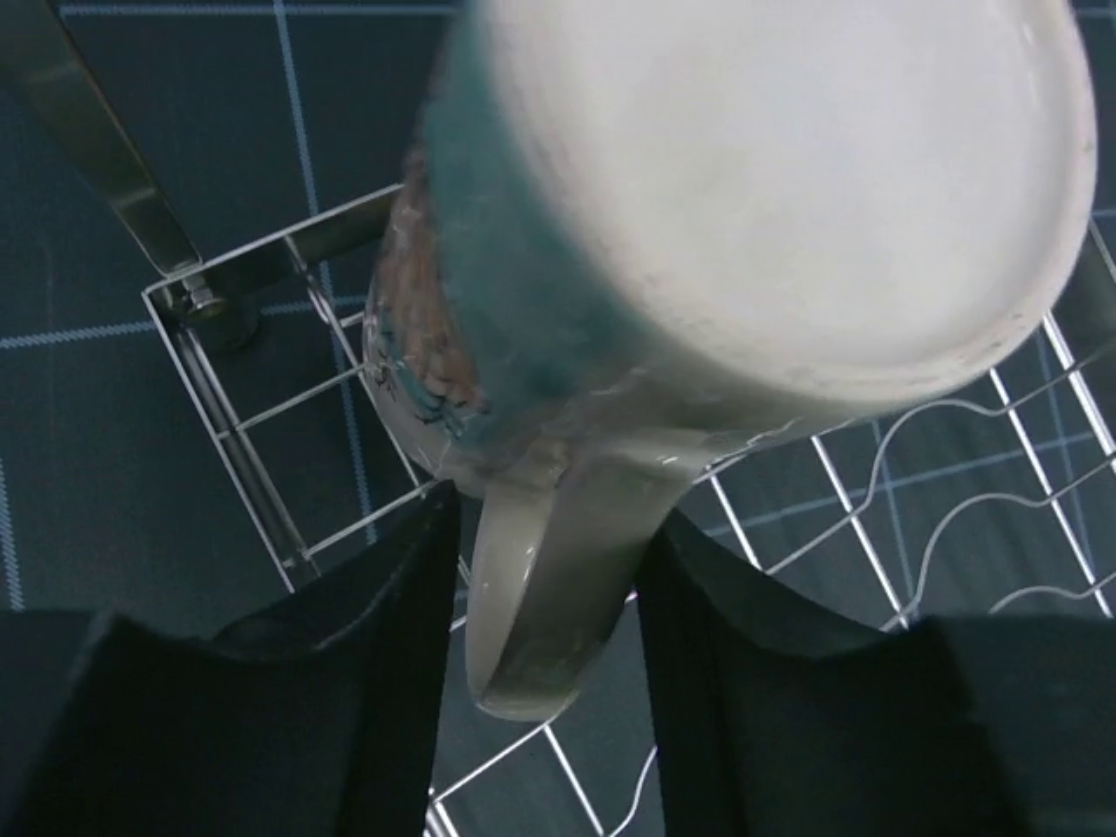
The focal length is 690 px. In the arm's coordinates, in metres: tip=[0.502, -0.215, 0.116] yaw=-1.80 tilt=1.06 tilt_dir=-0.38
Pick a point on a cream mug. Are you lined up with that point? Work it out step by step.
Cream mug: at (694, 234)
Where the gripper would land, going straight down: (544, 506)
Error right in the picture ~ -0.011 m, ignoring height (the point only appears right of the landing spot because of the viewpoint)
Error up in the picture ~ 0.020 m
Picture right, in the arm's axes = (cos(yaw), sin(yaw)) = (cos(-1.80), sin(-1.80)) = (-0.227, -0.974)
Picture up, in the arm's axes = (-sin(yaw), cos(yaw)) = (0.974, -0.227)
Move = error right * picture right + error up * picture up = -0.011 * (-0.227, -0.974) + 0.020 * (0.974, -0.227) = (0.022, 0.006) m
Target = tip + move = (0.502, -0.215) + (0.022, 0.006) = (0.524, -0.209) m
Length of the move = sqrt(0.022**2 + 0.006**2) = 0.023 m
Lined up (within 0.02 m)? 0.023 >= 0.02, so no
